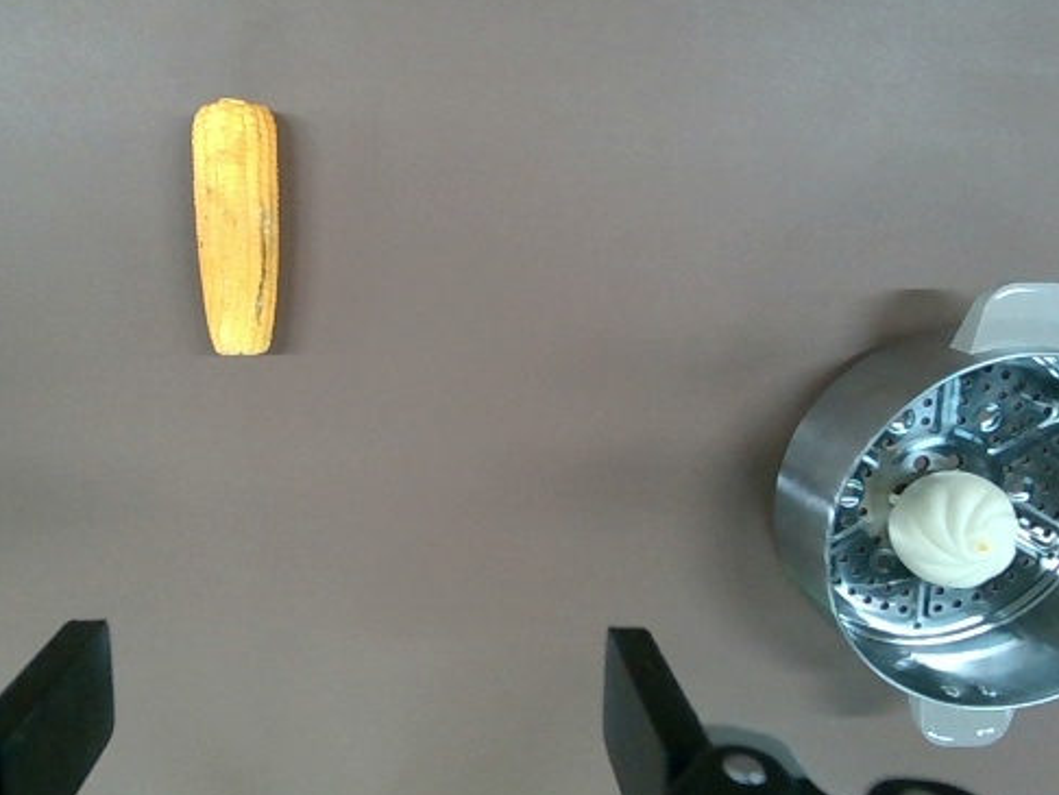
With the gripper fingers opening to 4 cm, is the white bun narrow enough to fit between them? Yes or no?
No.

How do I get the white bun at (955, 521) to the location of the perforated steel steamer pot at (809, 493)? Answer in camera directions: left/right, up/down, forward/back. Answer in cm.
9.8 cm left, 2.0 cm up and 0.8 cm back.

